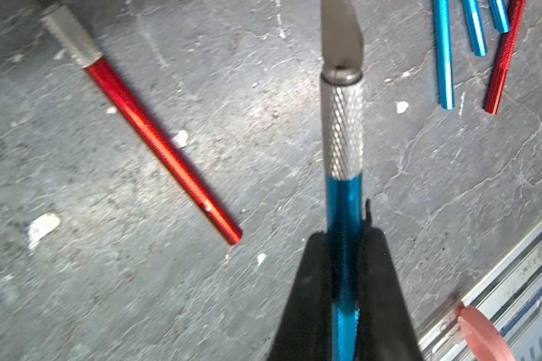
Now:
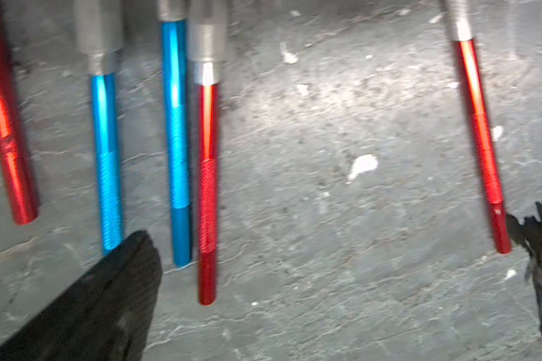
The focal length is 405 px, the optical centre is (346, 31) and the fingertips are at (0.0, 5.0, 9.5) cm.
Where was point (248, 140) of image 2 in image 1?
out of view
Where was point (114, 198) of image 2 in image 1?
out of view
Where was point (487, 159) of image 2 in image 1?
[176, 168]
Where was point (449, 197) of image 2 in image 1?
[161, 217]
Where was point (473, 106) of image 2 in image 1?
[137, 124]
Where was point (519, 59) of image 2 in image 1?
[172, 64]
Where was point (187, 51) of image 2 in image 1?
out of view
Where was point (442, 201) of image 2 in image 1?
[155, 224]
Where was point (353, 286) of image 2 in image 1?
[92, 357]
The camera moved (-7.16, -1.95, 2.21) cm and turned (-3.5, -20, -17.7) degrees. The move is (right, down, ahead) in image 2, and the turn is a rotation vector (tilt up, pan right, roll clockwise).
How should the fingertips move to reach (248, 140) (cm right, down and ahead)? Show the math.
Match in image 1: out of view, so can't triangulate
Depth ≈ 14.7 cm
Right of the camera ≈ -3.5 cm
Down from the camera ≈ 3.7 cm
Offset = (right, down, depth) - fingertips = (-3.5, 3.7, 14.7) - (0.0, 5.0, 9.5) = (-3.5, -1.3, 5.2) cm
Is that point where the fingertips would close? no
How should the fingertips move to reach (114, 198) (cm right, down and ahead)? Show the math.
Match in image 1: out of view, so can't triangulate
Depth ≈ 14.3 cm
Right of the camera ≈ -8.2 cm
Down from the camera ≈ 5.5 cm
Offset = (right, down, depth) - fingertips = (-8.2, 5.5, 14.3) - (0.0, 5.0, 9.5) = (-8.2, 0.5, 4.8) cm
Is that point where the fingertips would close? no
